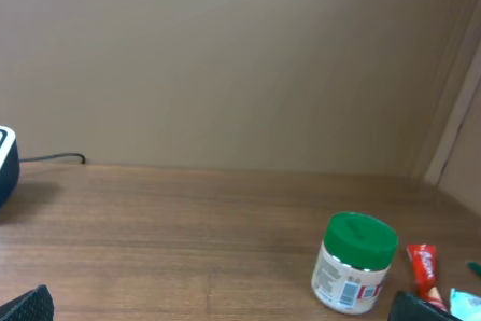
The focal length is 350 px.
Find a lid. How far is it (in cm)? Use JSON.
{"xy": [361, 240], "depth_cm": 33.1}
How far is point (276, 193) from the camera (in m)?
0.581
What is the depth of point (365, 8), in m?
0.556
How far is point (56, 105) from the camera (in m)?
0.559
